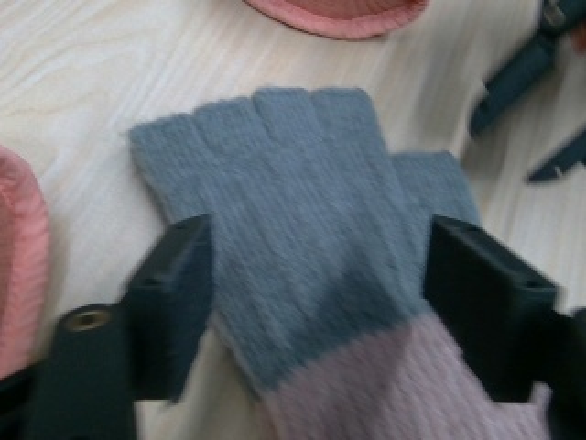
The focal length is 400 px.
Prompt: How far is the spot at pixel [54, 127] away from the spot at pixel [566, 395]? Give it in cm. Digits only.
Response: 16.8

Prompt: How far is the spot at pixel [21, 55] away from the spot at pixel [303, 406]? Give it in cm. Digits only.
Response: 16.8

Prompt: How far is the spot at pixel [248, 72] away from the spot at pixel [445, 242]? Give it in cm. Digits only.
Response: 12.3

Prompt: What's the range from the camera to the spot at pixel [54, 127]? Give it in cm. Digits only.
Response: 14.7

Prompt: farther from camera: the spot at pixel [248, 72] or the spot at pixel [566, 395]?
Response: spot at pixel [248, 72]

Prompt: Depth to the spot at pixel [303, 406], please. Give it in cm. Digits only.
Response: 12.0

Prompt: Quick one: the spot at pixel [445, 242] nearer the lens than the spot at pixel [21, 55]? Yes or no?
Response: Yes.

